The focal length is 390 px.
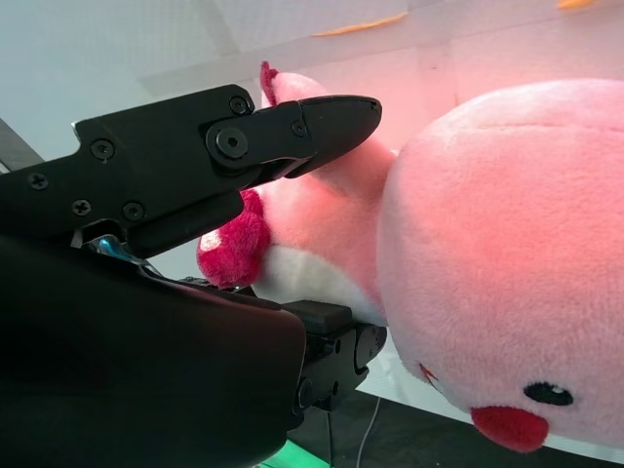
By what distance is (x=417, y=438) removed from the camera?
742mm

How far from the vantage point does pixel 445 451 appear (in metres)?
0.704

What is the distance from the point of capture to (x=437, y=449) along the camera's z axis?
0.713 meters

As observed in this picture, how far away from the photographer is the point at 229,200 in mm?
83

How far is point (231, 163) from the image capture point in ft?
0.261

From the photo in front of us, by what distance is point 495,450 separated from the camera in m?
0.666

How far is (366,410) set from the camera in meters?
0.824

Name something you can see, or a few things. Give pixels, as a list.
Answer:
- pink pig doll (469,253)
